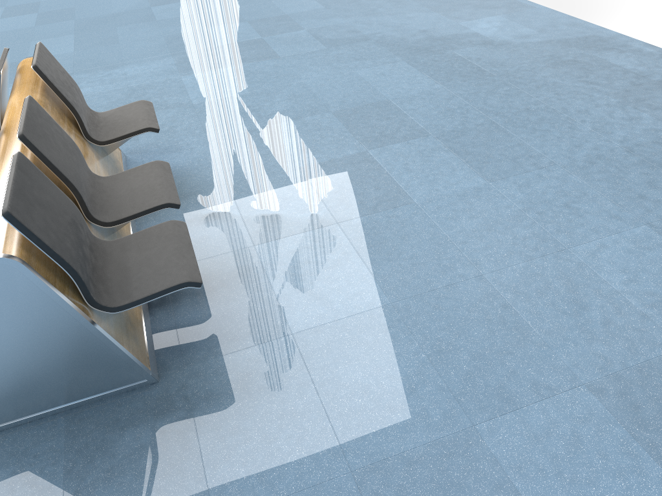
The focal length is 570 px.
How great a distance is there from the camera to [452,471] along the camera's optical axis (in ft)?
6.58

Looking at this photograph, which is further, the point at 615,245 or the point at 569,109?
the point at 569,109

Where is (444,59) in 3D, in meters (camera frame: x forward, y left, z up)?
(5.25, -1.04, 1.73)

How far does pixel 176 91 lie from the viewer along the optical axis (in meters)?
5.13

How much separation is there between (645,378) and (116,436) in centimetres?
208

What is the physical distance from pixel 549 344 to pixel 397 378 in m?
0.67

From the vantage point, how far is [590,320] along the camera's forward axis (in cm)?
253

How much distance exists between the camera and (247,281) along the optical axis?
2919 millimetres

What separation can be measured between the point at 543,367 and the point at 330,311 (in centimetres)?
96

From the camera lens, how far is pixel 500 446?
207 centimetres

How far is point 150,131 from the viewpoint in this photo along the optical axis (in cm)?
356

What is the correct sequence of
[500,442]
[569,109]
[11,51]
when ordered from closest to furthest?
[500,442] < [569,109] < [11,51]

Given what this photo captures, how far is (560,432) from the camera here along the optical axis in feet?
6.87

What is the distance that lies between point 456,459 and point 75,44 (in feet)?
21.1

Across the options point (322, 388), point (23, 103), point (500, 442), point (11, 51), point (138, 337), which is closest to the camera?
point (500, 442)

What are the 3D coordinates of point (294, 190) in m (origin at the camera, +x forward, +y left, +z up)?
(3.61, 0.23, 0.36)

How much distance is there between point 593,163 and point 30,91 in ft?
10.9

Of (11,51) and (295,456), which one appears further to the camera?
(11,51)

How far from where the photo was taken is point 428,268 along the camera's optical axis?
2895mm

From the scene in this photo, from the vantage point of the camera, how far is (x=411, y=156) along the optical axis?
3836mm

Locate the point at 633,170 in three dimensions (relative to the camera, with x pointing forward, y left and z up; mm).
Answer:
(3481, -1839, 469)

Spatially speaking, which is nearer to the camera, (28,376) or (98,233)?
(28,376)

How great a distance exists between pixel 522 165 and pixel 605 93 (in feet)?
4.39
